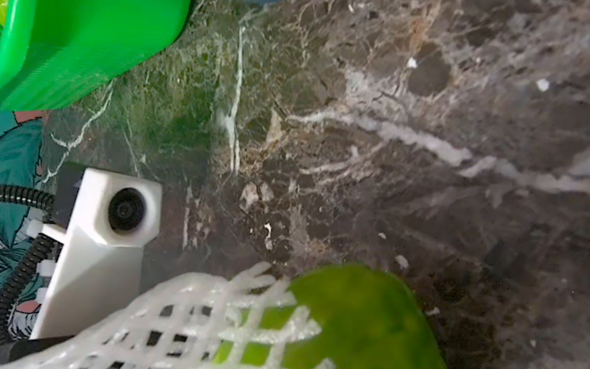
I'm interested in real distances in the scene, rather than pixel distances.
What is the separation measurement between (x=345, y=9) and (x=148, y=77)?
199 millimetres

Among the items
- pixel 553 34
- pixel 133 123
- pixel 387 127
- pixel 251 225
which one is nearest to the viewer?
pixel 553 34

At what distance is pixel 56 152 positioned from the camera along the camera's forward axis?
54.5 centimetres

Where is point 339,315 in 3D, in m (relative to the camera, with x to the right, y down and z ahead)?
(0.012, 0.033, 0.114)

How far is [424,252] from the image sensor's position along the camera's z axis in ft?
0.49

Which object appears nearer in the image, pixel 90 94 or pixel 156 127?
pixel 156 127

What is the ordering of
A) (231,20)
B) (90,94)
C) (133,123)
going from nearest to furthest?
(231,20)
(133,123)
(90,94)

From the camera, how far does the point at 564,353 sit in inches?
4.48

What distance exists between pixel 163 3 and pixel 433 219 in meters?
0.20

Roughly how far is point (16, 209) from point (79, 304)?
0.52 m

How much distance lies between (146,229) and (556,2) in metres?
0.18

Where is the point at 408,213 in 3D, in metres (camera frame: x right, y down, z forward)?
(0.040, 0.010, 0.156)

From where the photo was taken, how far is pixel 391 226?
16.1 centimetres

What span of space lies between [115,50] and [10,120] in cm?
44.9

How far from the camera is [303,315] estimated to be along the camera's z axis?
112 mm

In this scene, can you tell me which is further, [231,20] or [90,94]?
[90,94]

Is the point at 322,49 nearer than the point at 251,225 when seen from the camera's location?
Yes

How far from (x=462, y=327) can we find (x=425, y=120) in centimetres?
6.6

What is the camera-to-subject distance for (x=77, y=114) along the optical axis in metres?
0.48

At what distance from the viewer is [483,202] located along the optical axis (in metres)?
0.14

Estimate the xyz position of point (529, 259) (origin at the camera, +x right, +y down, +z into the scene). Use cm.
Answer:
(6.7, 2.0, 12.3)

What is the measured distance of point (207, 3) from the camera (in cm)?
27.7

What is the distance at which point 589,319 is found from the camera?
110 mm
